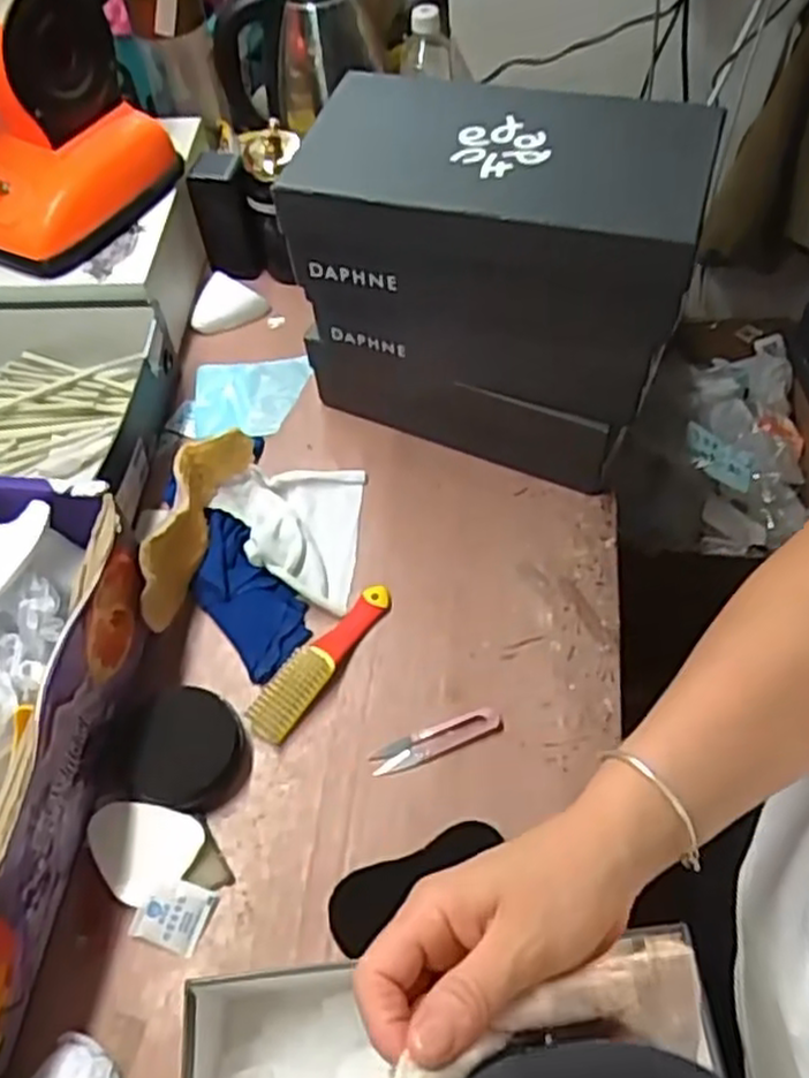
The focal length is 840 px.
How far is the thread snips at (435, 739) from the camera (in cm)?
65.3
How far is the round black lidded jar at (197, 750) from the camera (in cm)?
64.8
